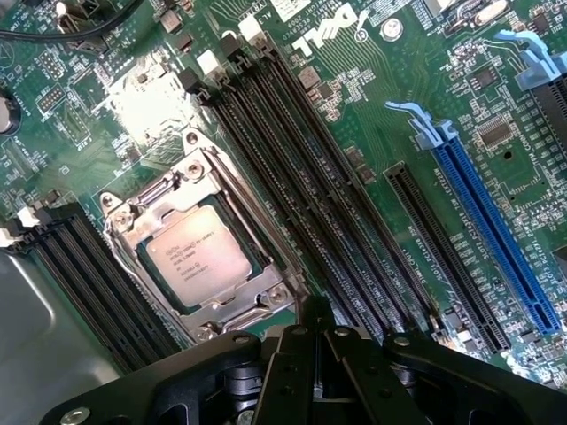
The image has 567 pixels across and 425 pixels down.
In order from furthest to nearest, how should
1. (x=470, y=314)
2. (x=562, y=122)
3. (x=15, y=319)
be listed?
(x=15, y=319), (x=470, y=314), (x=562, y=122)

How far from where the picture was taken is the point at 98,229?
0.597 ft

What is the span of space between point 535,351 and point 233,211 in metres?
0.149

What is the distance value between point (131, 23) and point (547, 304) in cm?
21.1

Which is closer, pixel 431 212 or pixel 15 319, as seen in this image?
pixel 431 212

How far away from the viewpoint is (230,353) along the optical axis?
0.099 metres

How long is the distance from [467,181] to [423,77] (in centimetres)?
4.5

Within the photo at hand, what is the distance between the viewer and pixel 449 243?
0.141 meters

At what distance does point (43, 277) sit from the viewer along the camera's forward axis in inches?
7.61

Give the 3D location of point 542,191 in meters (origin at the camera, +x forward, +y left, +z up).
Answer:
(0.139, -0.104, 0.010)

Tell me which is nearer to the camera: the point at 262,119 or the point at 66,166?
the point at 262,119

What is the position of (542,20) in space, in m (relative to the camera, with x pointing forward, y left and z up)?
(0.125, -0.094, 0.071)

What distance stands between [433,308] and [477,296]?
1.9cm

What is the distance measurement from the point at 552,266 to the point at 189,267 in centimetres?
15.9

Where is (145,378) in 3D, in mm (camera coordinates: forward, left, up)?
(86, 34, -40)

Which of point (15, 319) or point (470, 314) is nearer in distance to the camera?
point (470, 314)

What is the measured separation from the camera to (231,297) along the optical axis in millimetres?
167

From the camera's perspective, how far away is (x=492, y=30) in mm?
129

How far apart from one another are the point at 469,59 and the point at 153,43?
13.1 centimetres

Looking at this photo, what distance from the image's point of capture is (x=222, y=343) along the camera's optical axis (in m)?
0.105

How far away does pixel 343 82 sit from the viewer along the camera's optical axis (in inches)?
5.62

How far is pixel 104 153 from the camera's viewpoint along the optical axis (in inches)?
6.70

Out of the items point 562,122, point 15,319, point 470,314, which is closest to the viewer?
point 562,122
